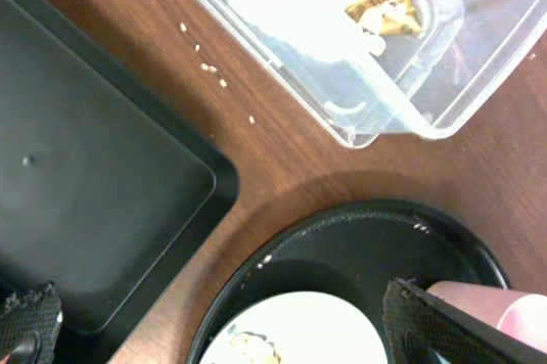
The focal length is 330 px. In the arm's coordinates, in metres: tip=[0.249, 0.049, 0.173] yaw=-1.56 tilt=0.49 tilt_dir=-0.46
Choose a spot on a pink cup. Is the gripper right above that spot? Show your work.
Pink cup: at (515, 311)
Going straight down, the gripper lands at: (171, 216)
Error right in the image ≈ 0.272 m
Error up in the image ≈ -0.073 m
Image right, in the arm's axes = (cos(yaw), sin(yaw)) = (cos(-1.56), sin(-1.56)) = (0.011, -1.000)
Image up, in the arm's axes = (-sin(yaw), cos(yaw)) = (1.000, 0.011)
Move = error right * image right + error up * image up = 0.272 * (0.011, -1.000) + (-0.073) * (1.000, 0.011) = (-0.070, -0.273) m
Goal = tip + move = (0.249, 0.049) + (-0.070, -0.273) = (0.179, -0.224) m
Distance to move = sqrt((-0.070)^2 + (-0.273)^2) = 0.282 m
Lined up (within 0.02 m)? 0.282 >= 0.02, so no
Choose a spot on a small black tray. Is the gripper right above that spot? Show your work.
Small black tray: at (67, 189)
Going straight down, the gripper lands at: (171, 216)
Error right in the image ≈ -0.079 m
Error up in the image ≈ 0.023 m
Image right, in the arm's axes = (cos(yaw), sin(yaw)) = (cos(-1.56), sin(-1.56)) = (0.011, -1.000)
Image up, in the arm's axes = (-sin(yaw), cos(yaw)) = (1.000, 0.011)
Move = error right * image right + error up * image up = -0.079 * (0.011, -1.000) + 0.023 * (1.000, 0.011) = (0.022, 0.079) m
Goal = tip + move = (0.249, 0.049) + (0.022, 0.079) = (0.271, 0.128) m
Distance to move = sqrt(0.022^2 + 0.079^2) = 0.082 m
Lined up (within 0.02 m)? 0.082 >= 0.02, so no
